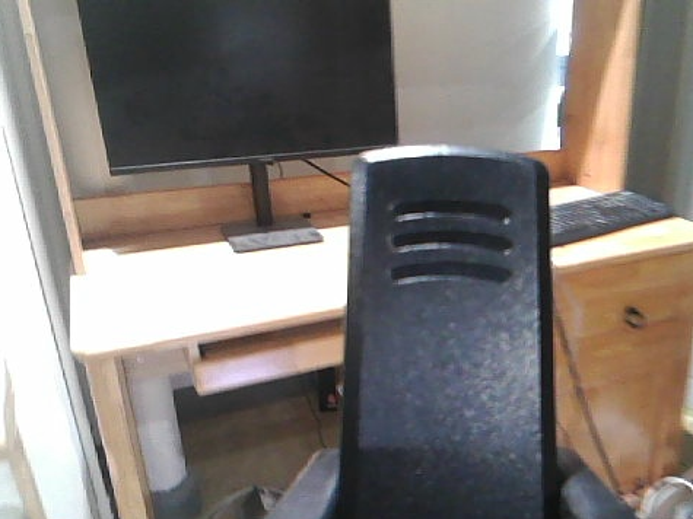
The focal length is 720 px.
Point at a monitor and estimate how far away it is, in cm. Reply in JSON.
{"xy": [237, 80], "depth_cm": 125.8}
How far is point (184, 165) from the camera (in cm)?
126.2
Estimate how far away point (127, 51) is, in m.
1.18
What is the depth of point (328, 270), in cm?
123.2
